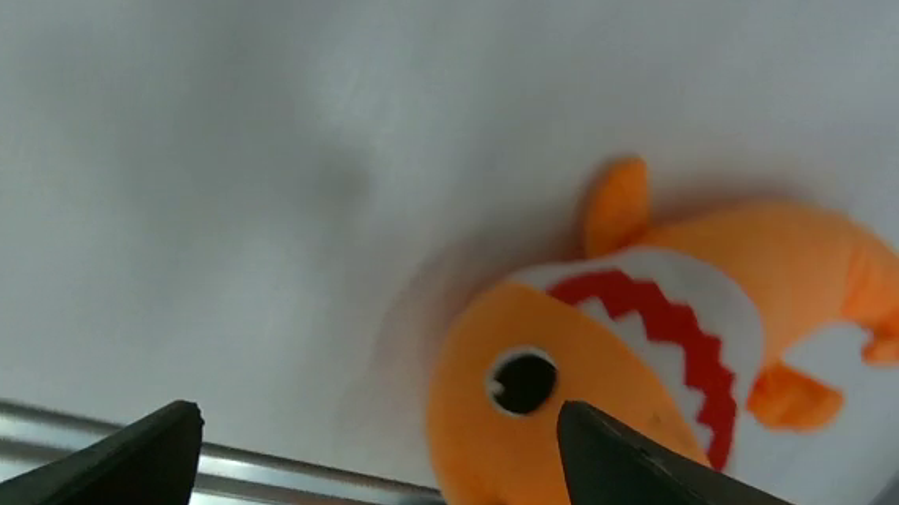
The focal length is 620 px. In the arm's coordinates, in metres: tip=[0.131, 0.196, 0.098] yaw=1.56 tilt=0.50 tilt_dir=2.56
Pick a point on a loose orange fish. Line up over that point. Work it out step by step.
Loose orange fish: pixel (631, 376)
Going straight down, the gripper lands at: (309, 274)
Gap right in the picture ≈ 0.092 m
Gap up in the picture ≈ -0.018 m
Picture right, in the arm's axes = (cos(yaw), sin(yaw)) = (cos(1.56), sin(1.56)) = (0.011, 1.000)
Picture up, in the arm's axes = (-sin(yaw), cos(yaw)) = (-1.000, 0.011)
Move = gap right · picture right + gap up · picture up = 0.092 · (0.011, 1.000) + (-0.018) · (-1.000, 0.011) = (0.019, 0.092) m
Goal = tip + move = (0.131, 0.196) + (0.019, 0.092) = (0.150, 0.288) m
Length of the move = √(0.019² + 0.092²) = 0.094 m
Lined up before the move (within 0.02 m)? 0.094 ≥ 0.02, so no
